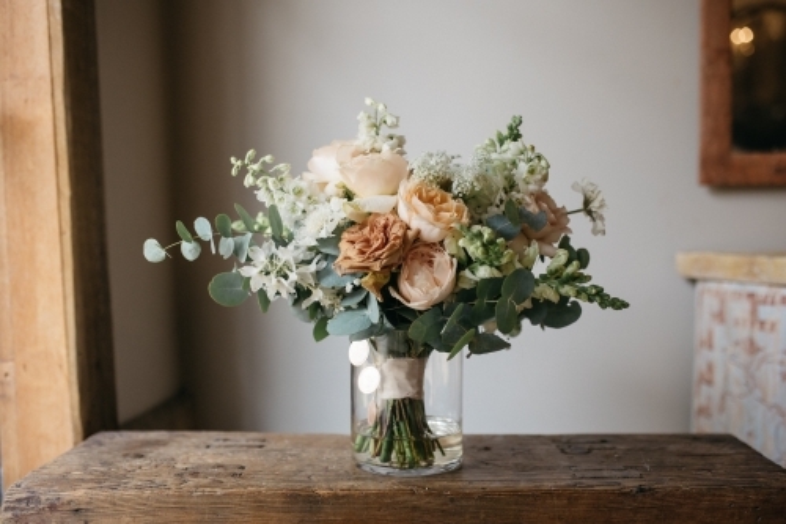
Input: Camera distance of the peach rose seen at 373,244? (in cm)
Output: 86.2 centimeters from the camera.
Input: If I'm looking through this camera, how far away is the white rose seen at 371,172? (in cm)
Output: The white rose seen at 371,172 sits about 88.9 centimeters away.
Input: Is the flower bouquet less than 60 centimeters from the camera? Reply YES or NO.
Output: NO
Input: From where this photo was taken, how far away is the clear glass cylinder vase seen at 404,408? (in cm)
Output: That's 95.5 centimeters.
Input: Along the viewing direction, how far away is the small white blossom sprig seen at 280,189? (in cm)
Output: The depth is 93.0 centimeters.
